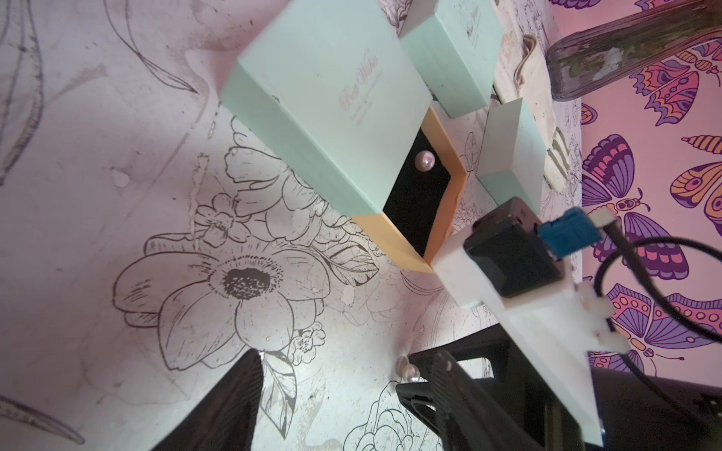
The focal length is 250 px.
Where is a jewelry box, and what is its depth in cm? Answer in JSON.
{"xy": [324, 97], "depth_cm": 11.9}
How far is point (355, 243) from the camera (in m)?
0.175
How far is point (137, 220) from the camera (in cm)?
10.4
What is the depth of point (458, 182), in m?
0.207
